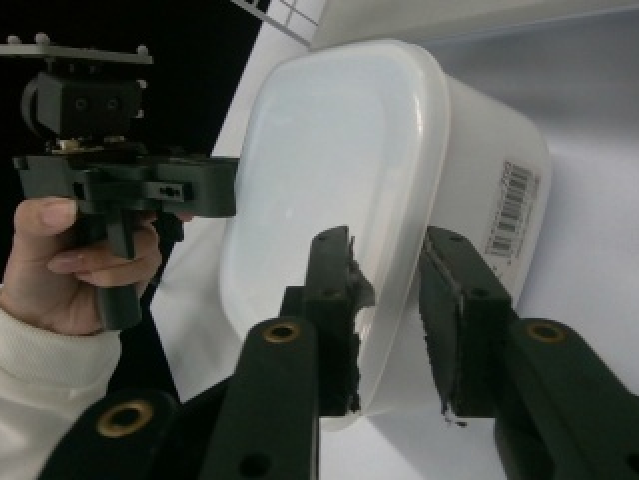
Any idea how far pixel (634,289) is from the container located at (328,151)? In m, please.
about 0.103 metres
Range to pixel (452,285)? In m, please.
about 0.078 metres
Camera-wise, pixel (284,85) or pixel (92,349), which is closer?
pixel (284,85)
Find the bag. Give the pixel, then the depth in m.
This photo doesn't show any bag.
